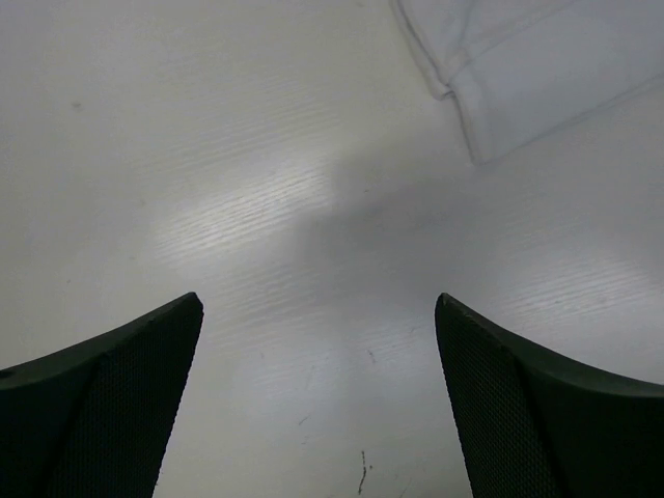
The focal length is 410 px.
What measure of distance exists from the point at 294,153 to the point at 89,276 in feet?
0.606

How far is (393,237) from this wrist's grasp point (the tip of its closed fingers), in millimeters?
162

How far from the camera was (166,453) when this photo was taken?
1.103 feet

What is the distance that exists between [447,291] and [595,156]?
0.461 ft

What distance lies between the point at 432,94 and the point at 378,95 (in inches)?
1.48

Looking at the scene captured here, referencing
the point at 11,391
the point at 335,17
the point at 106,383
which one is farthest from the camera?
the point at 335,17

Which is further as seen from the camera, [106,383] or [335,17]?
[335,17]

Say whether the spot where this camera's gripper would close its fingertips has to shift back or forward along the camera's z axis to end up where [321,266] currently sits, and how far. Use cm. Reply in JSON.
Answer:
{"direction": "forward", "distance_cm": 15.6}

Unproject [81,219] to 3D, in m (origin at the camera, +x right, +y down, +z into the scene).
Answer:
(-0.189, -0.025, 0.305)

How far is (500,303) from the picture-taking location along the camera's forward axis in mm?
306

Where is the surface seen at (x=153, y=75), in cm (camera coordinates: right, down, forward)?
(-12.7, -12.6, 28.6)

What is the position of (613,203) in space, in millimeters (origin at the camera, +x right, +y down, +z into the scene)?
(203, -35, 291)

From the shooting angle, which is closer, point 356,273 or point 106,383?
point 106,383

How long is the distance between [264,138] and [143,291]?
14.9cm

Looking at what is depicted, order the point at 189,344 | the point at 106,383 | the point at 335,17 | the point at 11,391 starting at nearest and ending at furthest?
1. the point at 11,391
2. the point at 106,383
3. the point at 189,344
4. the point at 335,17

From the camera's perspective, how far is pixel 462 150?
11.36 inches

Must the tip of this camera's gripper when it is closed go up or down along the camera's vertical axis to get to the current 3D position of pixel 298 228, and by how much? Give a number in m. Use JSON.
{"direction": "up", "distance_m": 0.034}

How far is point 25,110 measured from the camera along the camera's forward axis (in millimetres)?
293

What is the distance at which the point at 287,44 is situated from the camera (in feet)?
0.920

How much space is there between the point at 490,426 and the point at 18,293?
0.360 meters

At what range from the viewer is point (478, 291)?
305mm

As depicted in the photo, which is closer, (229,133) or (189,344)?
(189,344)

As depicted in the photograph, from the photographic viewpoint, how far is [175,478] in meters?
0.340

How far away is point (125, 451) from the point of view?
0.310 feet

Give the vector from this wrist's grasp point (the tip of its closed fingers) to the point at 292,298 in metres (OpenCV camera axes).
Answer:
(-0.024, 0.018, 0.161)

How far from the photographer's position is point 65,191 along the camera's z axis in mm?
302

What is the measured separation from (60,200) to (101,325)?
0.328ft
